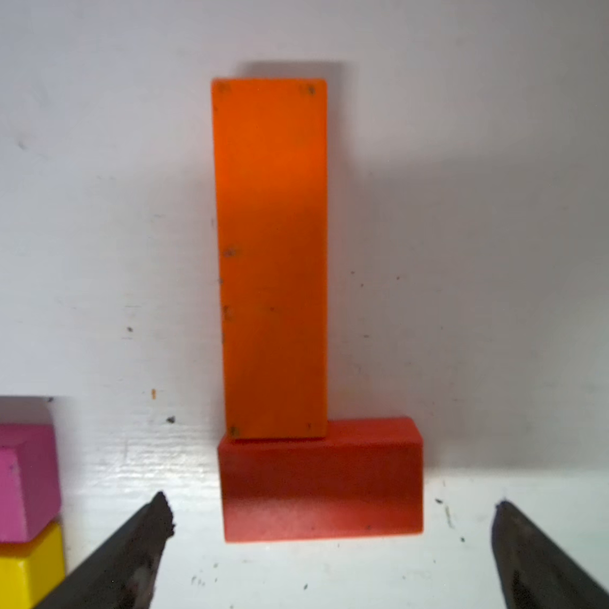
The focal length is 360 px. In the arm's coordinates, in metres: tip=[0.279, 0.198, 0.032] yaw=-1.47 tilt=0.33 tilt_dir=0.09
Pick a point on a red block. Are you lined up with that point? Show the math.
Red block: at (322, 480)
Spot straight below the gripper: (321, 494)
Gap right in the image ~ -0.001 m
Gap up in the image ~ 0.004 m
Image right, in the arm's axes = (cos(yaw), sin(yaw)) = (cos(-1.47), sin(-1.47)) = (0.101, -0.995)
Image up, in the arm's axes = (-sin(yaw), cos(yaw)) = (0.995, 0.101)
Move = gap right * image right + gap up * image up = -0.001 * (0.101, -0.995) + 0.004 * (0.995, 0.101) = (0.004, 0.001) m
Goal = tip + move = (0.279, 0.198) + (0.004, 0.001) = (0.283, 0.199) m
Distance to move = sqrt(0.004**2 + 0.001**2) = 0.004 m
Lined up (within 0.02 m)? 0.004 < 0.02, so yes
